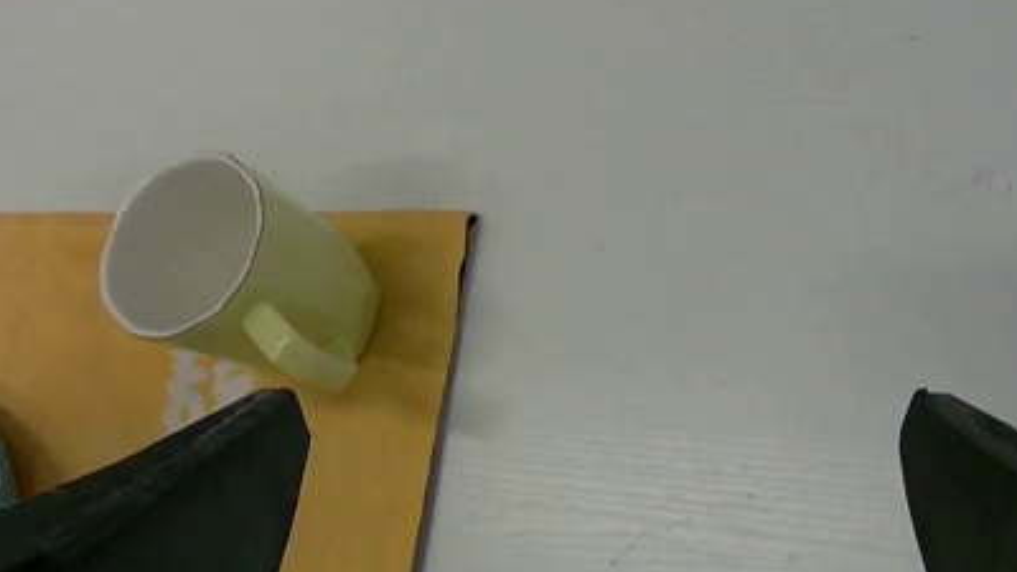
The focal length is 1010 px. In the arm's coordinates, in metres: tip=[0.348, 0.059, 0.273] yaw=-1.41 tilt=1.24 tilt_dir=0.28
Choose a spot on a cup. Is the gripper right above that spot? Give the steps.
Cup: at (217, 265)
Going straight down, the gripper lands at: (843, 558)
Gap right in the picture ≈ -0.242 m
Gap up in the picture ≈ 0.121 m
Picture right, in the arm's axes = (cos(yaw), sin(yaw)) = (cos(-1.41), sin(-1.41)) = (0.160, -0.987)
Picture up, in the arm's axes = (-sin(yaw), cos(yaw)) = (0.987, 0.160)
Move = gap right × picture right + gap up × picture up = -0.242 × (0.160, -0.987) + 0.121 × (0.987, 0.160) = (0.081, 0.258) m
Target = tip + move = (0.348, 0.059) + (0.081, 0.258) = (0.429, 0.317) m
Distance to move = √(0.081² + 0.258²) = 0.270 m
Lined up (within 0.02 m)? 0.270 ≥ 0.02, so no
